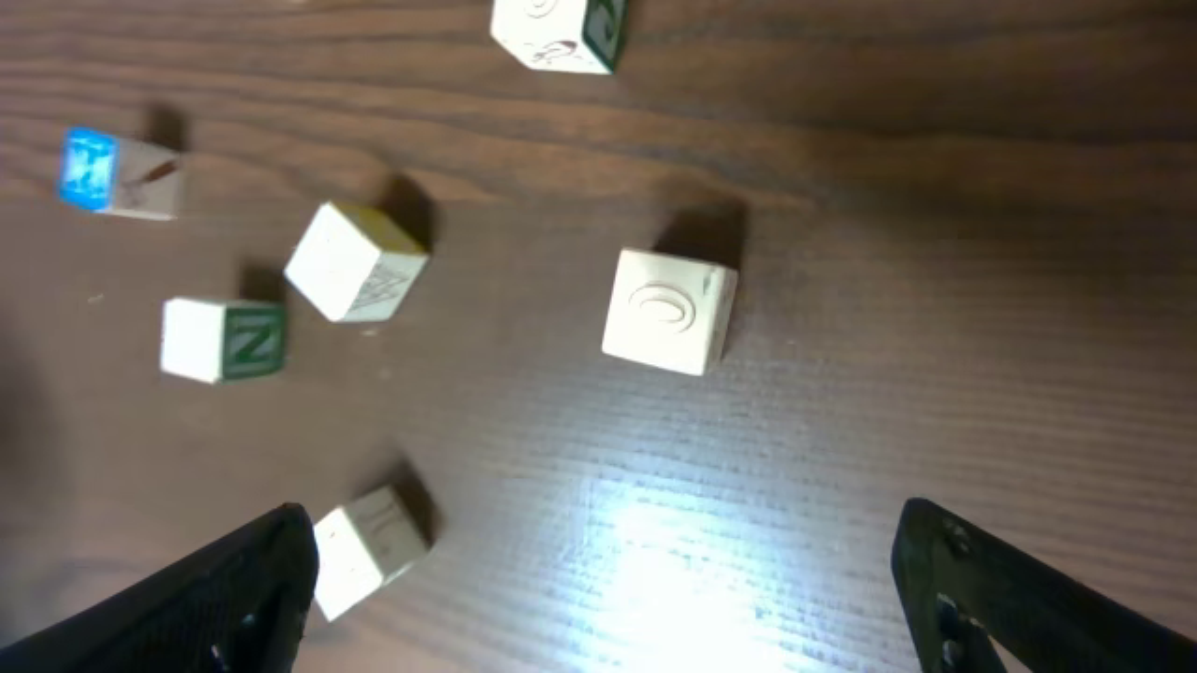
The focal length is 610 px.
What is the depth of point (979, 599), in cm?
7.5
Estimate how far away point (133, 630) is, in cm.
6.1
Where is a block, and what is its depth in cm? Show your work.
Location: (676, 290)
Edges: (657, 365), (680, 258)
Span in pixels = sqrt((680 - 657)**2 + (365 - 258)**2) = 109 px
Actual span ~ 3.0 cm
Depth = focal length * actual span / span in pixels = 610 * 3.0 / 109 = 16.8 cm
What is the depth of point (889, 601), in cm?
17.8
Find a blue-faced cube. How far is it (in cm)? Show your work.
Location: (122, 174)
Edges: (112, 213), (128, 138)
Span in pixels = sqrt((128 - 112)**2 + (213 - 138)**2) = 77 px
Actual span ~ 3.2 cm
Depth = focal length * actual span / span in pixels = 610 * 3.2 / 77 = 25.4 cm
